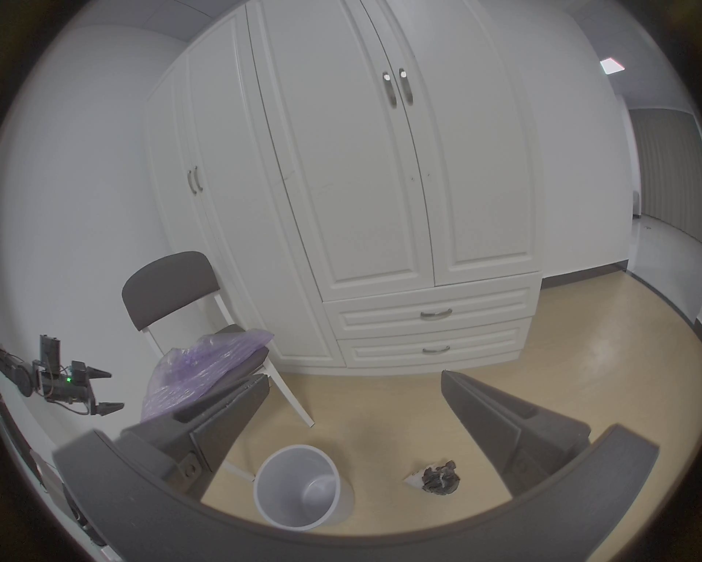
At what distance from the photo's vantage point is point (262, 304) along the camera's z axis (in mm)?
775

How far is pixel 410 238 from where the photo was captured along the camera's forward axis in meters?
0.541

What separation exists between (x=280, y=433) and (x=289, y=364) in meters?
0.351

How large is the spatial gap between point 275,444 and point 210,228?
93.2cm

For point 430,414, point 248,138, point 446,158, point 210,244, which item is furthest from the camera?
point 210,244

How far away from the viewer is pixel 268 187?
55.0 cm

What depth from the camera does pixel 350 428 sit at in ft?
2.070

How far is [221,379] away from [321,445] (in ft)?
1.519

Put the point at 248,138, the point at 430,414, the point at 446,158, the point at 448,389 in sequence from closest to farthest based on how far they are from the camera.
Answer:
the point at 448,389 → the point at 446,158 → the point at 248,138 → the point at 430,414

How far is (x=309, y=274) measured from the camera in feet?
2.169

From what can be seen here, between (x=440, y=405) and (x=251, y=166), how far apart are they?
1105 mm

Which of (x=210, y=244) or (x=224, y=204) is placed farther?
(x=210, y=244)

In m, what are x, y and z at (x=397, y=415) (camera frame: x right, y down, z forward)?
(0.185, 0.521, 0.638)

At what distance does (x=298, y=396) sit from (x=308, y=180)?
0.926 m

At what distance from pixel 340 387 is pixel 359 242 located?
0.679 meters

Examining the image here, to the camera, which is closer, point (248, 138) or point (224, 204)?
point (248, 138)

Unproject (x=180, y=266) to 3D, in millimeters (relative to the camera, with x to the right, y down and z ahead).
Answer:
(-665, -60, 581)

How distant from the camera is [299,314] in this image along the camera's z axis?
75.4cm

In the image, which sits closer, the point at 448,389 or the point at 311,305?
the point at 448,389

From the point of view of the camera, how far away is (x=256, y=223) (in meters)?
0.613

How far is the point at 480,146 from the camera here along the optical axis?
0.385 meters

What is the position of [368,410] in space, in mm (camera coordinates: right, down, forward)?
(71, 529, 690)

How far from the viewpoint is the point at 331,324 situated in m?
0.738
